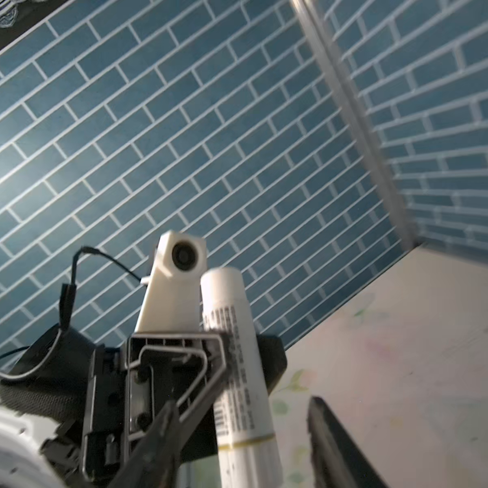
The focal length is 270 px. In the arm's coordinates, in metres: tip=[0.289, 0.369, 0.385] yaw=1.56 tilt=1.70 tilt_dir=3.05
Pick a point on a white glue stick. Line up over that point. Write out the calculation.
White glue stick: pixel (248, 456)
Where the gripper would land: below the image
Offset right in the image ≈ -0.011 m
Offset up in the image ≈ 0.006 m
Image right, in the arm's axes = (cos(yaw), sin(yaw)) = (cos(1.56), sin(1.56)) = (0.011, 1.000)
Image up, in the arm's axes = (-sin(yaw), cos(yaw)) = (-1.000, 0.011)
Move = offset right * image right + offset up * image up = -0.011 * (0.011, 1.000) + 0.006 * (-1.000, 0.011) = (-0.006, -0.011) m
Goal = tip + move = (0.289, 0.369) + (-0.006, -0.011) = (0.283, 0.358) m
Length of the move = sqrt((-0.006)^2 + (-0.011)^2) = 0.013 m
Lined up before moving (within 0.02 m)? 0.013 < 0.02, so yes
